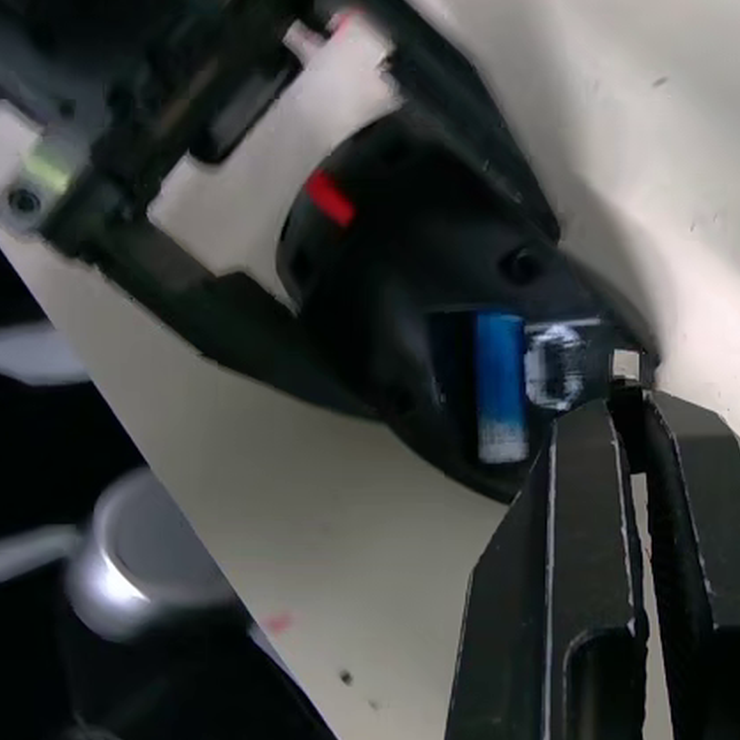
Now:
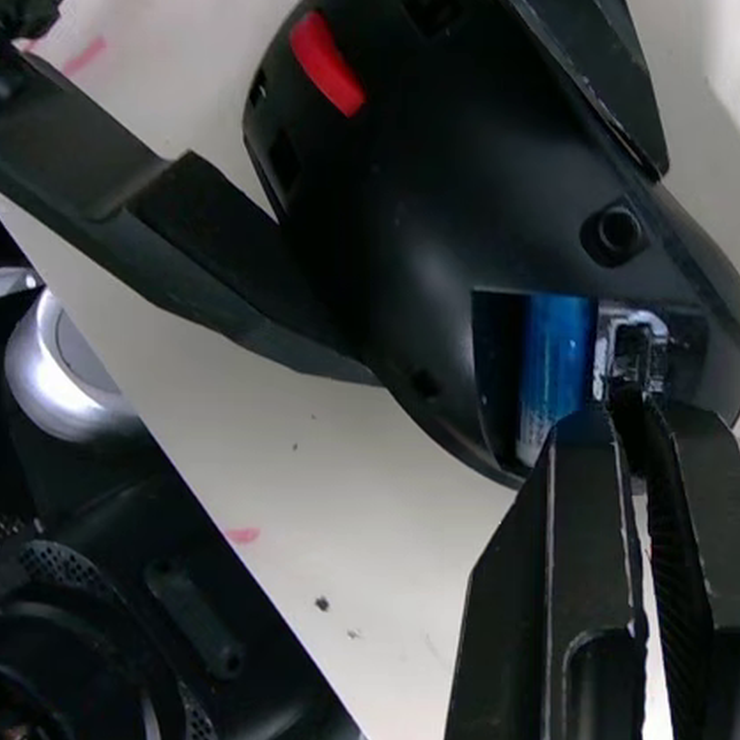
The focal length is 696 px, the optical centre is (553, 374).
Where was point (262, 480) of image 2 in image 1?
[292, 567]
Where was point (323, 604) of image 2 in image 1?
[346, 678]
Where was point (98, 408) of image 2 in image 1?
[146, 596]
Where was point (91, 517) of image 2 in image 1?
[132, 702]
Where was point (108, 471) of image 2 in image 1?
[151, 661]
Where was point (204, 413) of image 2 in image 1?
[244, 515]
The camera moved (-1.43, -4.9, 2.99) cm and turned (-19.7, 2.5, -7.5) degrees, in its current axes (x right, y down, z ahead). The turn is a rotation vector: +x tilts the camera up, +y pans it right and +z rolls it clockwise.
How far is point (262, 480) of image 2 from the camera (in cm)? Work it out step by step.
In image 1: (292, 567)
Lens distortion: small
Without the rotation = (292, 567) rotated by (19.7, -2.5, 7.5) degrees = (257, 288)
Shift in y = 288 - 480 = -192 px
Pixels from centre = 288 - 374 = -86 px
Depth = (focal length * move down - pixels from centre * move ahead) / shift = (696 * (-4.9) - (-86) * 2.99) / (-192) = (-3410.4 - (-257.14)) / (-192) = -3153.26 / (-192) = 16.4 cm
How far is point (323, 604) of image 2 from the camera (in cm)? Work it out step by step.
In image 1: (346, 678)
Lens distortion: small
Without the rotation = (346, 678) rotated by (19.7, -2.5, 7.5) degrees = (309, 395)
Shift in y = 395 - 604 = -209 px
Pixels from centre = 395 - 374 = 21 px
Depth = (focal length * move down - pixels from centre * move ahead) / shift = (696 * (-4.9) - 21 * 2.99) / (-209) = (-3410.4 - 62.79) / (-209) = -3473.19 / (-209) = 16.6 cm
